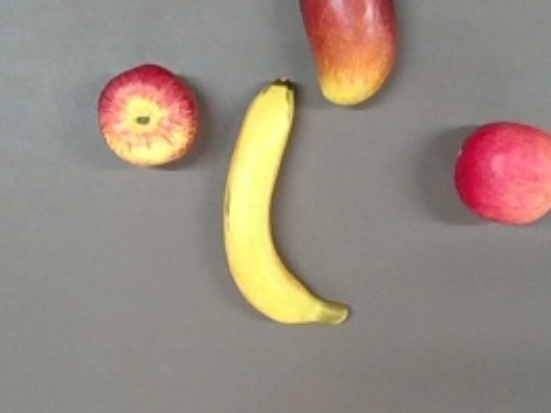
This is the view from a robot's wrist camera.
Input: For an arm entering from the left edge of the camera's view, which of the yellow banana or the apple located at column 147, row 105 is first in line?
Output: the apple
Input: Suppose a straight sweep across the picture passes the yellow banana and then the apple. Does it end on the right or left side?
Output: left
